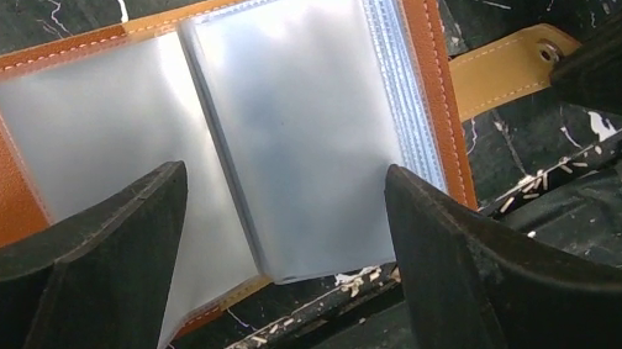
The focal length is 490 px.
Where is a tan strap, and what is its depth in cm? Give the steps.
Position in the image: (510, 68)
Edges: (502, 38), (526, 96)
Size in the image = sqrt((526 - 502)^2 + (96 - 38)^2) = 63 px
True size ≈ 2.1 cm
Depth = focal length * true size / size in the image = 490 * 2.1 / 63 = 16.3 cm
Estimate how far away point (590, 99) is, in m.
0.146
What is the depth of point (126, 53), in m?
0.147
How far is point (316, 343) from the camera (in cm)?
19.9
